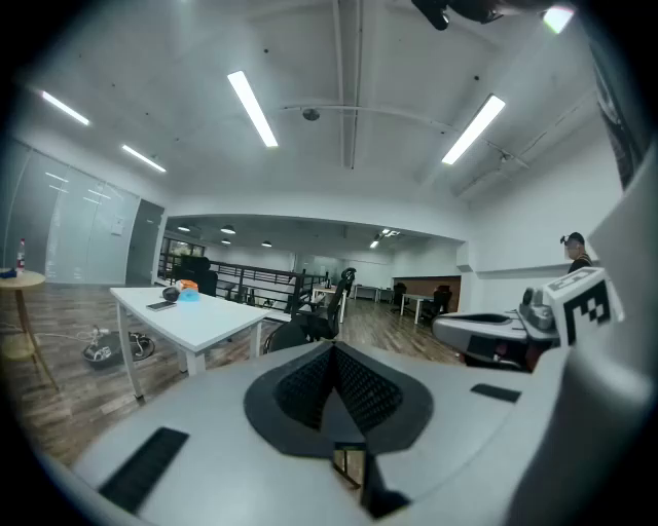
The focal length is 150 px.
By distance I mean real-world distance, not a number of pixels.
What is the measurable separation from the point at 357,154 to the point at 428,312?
14.435 feet

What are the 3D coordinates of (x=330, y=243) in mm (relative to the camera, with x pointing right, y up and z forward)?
(-63, 762, 5784)

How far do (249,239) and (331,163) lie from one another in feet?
13.26

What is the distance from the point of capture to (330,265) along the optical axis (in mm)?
5991

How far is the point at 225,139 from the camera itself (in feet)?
8.29

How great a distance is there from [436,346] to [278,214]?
4.14 meters

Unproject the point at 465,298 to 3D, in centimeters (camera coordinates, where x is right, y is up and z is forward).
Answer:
(303.8, -78.5, 287.6)

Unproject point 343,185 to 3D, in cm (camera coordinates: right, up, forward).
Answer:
(25.3, 171.9, 316.0)

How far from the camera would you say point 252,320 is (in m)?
0.78

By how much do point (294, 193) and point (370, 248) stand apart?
3.52 metres

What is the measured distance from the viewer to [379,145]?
243.5 cm

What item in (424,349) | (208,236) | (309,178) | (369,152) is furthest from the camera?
(208,236)

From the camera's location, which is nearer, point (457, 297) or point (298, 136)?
point (298, 136)

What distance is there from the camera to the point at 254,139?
2.61m

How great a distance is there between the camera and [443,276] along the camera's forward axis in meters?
3.84

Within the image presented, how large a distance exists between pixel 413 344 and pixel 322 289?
7.344ft

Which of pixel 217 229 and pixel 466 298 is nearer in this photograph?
pixel 466 298

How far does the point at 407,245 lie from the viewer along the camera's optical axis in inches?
227.82

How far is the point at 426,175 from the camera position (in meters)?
2.72

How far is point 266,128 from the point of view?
160.9 centimetres

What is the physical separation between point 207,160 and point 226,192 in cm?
128.7

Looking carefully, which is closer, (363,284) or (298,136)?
(298,136)

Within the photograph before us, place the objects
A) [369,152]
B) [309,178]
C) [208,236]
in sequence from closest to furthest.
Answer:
[369,152] < [309,178] < [208,236]
